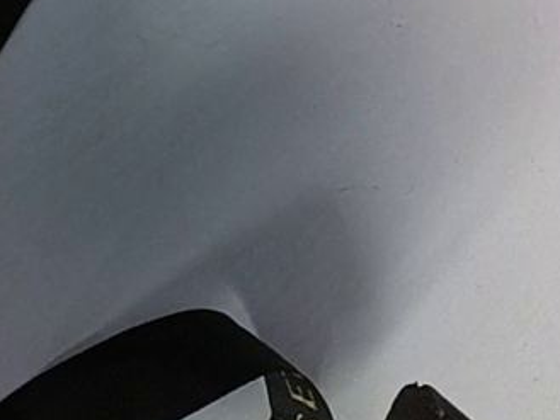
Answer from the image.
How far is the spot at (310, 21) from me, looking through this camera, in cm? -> 14.0
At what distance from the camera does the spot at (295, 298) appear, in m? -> 0.147
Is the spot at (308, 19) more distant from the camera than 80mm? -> yes
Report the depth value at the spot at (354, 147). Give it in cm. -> 14.8
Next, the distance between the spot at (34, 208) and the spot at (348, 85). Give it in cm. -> 8.2
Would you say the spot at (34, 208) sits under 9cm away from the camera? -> no
